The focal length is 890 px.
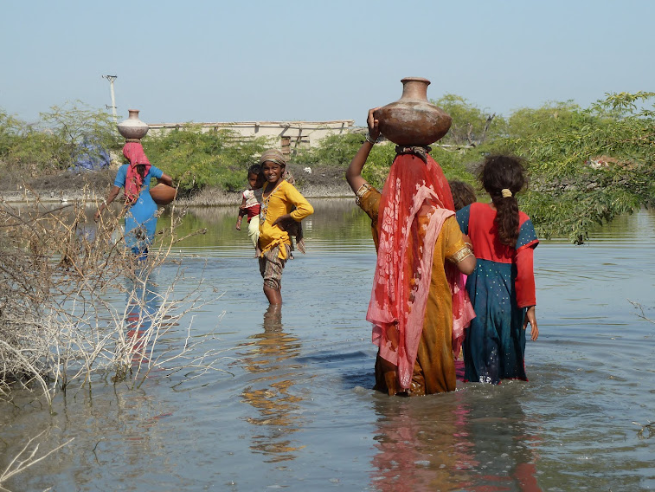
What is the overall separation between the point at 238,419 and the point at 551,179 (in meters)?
4.47

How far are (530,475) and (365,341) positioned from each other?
139 inches

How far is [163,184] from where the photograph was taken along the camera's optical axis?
35.2ft

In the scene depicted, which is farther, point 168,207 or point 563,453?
point 168,207

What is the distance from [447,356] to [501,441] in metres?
0.75

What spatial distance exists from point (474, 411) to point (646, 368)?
193 centimetres

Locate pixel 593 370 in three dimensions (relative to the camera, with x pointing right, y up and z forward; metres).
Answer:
(1.96, -0.91, 6.56)

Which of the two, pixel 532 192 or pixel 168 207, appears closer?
pixel 532 192

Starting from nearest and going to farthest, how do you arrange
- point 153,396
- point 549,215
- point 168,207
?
point 153,396, point 549,215, point 168,207

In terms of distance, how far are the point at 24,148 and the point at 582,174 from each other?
33676 mm

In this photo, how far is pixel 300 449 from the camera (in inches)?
185

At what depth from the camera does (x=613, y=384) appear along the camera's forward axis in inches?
241

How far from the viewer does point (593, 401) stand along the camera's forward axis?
18.5ft

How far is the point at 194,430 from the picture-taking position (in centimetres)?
502

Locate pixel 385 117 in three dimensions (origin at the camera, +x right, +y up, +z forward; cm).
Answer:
(35, 76, 530)

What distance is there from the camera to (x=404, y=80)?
543cm

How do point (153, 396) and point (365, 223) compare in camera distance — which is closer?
point (153, 396)

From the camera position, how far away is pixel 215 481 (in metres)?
4.21

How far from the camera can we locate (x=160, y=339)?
7.76 metres

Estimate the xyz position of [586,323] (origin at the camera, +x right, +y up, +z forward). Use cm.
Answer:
(249, -75, 859)

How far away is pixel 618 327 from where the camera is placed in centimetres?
833

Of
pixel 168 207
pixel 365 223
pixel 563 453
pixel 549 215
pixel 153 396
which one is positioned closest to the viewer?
pixel 563 453

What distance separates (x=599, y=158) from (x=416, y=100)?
4384 mm
